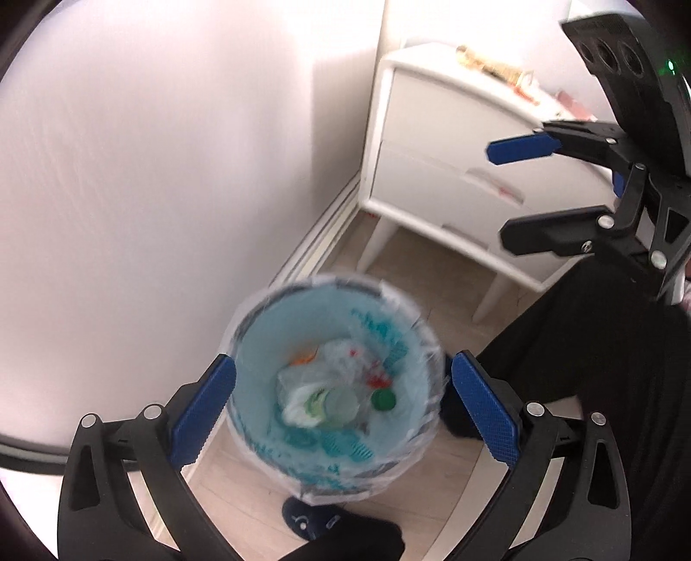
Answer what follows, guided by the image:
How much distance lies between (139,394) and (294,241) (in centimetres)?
43.7

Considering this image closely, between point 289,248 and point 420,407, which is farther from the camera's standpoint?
point 289,248

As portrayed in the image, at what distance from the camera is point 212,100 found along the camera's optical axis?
216 mm

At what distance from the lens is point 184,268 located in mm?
307

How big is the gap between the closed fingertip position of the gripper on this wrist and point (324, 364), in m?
0.337

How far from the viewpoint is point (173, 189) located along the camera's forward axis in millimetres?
236

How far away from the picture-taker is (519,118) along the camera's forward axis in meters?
0.214

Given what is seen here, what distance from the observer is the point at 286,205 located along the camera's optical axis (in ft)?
1.587

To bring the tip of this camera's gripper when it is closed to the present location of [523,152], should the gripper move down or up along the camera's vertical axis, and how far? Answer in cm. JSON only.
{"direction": "up", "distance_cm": 9.7}

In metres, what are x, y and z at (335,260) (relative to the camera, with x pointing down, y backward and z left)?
(-0.062, -0.735, 0.021)

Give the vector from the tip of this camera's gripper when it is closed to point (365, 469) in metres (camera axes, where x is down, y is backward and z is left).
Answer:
(0.167, -0.106, -0.024)

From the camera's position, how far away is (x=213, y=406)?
0.271 feet

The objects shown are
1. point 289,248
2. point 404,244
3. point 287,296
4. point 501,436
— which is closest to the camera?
point 501,436

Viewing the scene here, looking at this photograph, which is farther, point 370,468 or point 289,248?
point 289,248

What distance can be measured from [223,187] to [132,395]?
0.323 m

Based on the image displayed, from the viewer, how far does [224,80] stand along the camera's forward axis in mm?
211

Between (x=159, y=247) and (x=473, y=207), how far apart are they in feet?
1.403

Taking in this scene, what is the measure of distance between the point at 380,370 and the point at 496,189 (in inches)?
12.95

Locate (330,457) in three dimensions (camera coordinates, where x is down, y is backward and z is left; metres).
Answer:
(0.224, -0.289, 0.017)

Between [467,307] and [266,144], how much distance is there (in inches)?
25.03

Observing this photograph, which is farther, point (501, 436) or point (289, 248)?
point (289, 248)

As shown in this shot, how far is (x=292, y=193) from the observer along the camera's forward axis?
0.481 metres

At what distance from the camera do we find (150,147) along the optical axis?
0.181m

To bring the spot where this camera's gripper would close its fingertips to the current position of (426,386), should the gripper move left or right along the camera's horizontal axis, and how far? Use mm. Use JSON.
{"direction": "right", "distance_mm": 96}

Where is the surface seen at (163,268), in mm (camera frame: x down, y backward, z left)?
(-18, -270, 219)

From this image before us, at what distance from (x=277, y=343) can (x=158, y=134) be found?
1.036ft

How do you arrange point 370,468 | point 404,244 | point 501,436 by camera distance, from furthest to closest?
1. point 404,244
2. point 370,468
3. point 501,436
